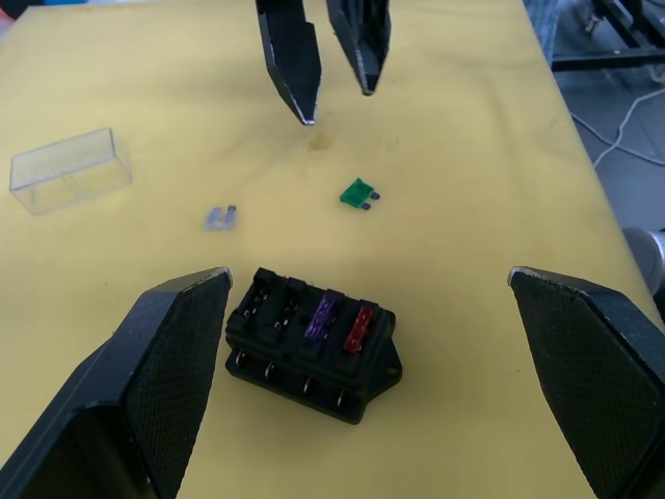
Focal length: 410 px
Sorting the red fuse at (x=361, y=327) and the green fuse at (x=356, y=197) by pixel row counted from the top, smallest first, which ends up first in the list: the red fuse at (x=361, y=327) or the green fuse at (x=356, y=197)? The green fuse.
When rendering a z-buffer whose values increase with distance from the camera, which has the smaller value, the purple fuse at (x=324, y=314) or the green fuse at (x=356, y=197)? The purple fuse.
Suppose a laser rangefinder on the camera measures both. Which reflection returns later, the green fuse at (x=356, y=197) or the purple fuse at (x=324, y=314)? The green fuse.
